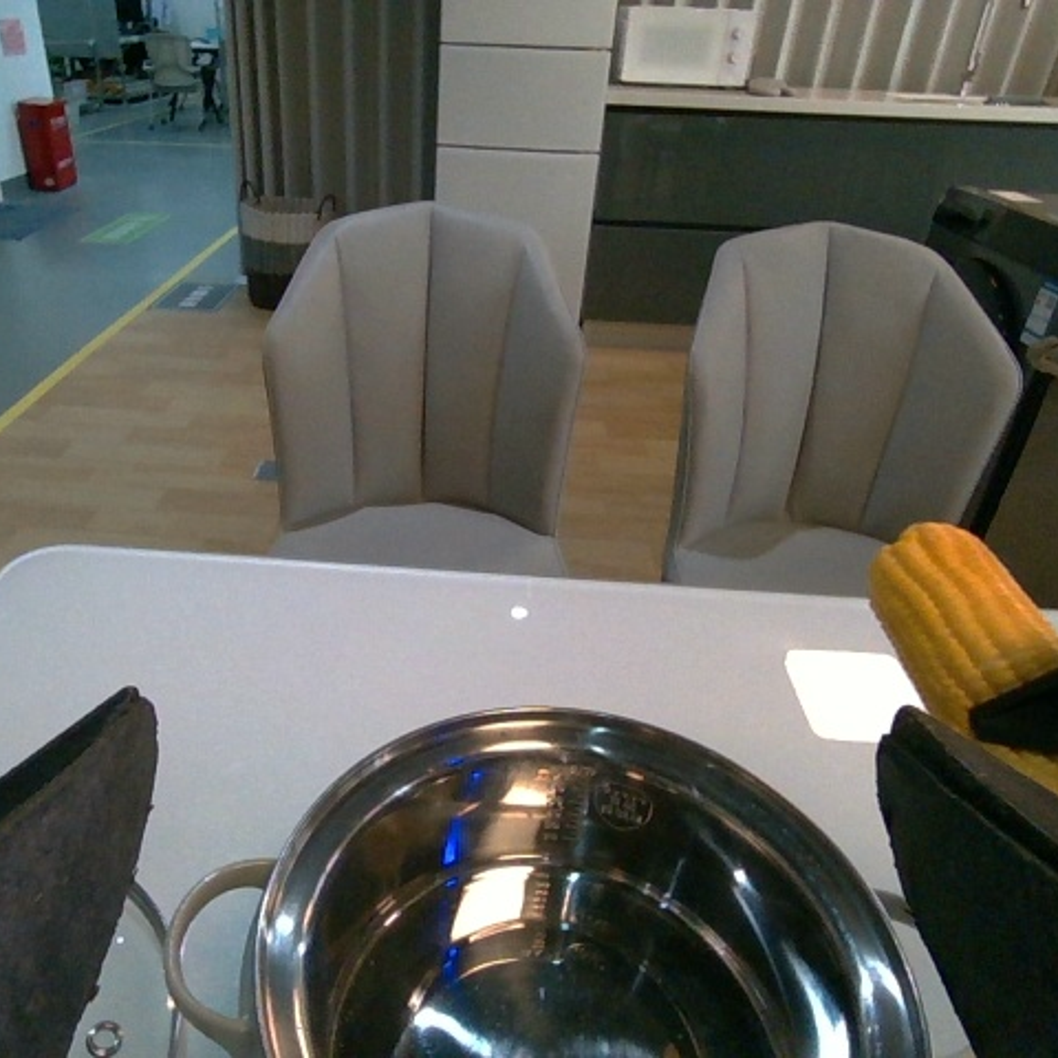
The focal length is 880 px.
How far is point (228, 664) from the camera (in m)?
0.682
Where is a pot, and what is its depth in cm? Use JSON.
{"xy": [611, 726], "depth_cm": 41.8}
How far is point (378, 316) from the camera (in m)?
1.340
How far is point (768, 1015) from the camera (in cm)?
36.9
